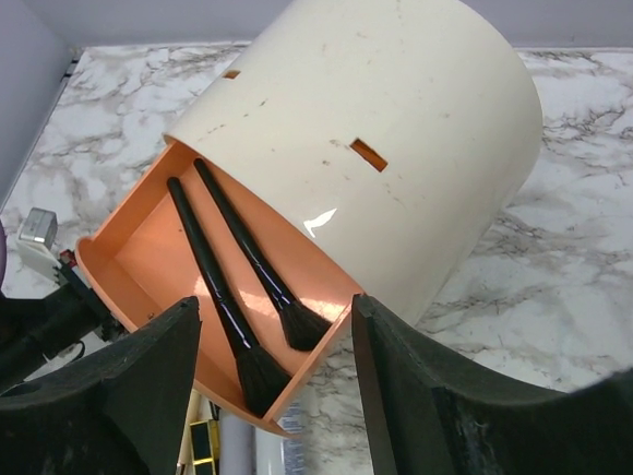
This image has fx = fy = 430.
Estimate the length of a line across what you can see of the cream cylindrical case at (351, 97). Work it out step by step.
Actual size ≈ 19.9 cm
Edge pixels: (265, 31), (497, 211)
Size in the image = √((497 - 265)² + (211 - 31)²) = 294 px
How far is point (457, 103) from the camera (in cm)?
23.8
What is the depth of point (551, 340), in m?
0.387
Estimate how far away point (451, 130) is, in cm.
23.8
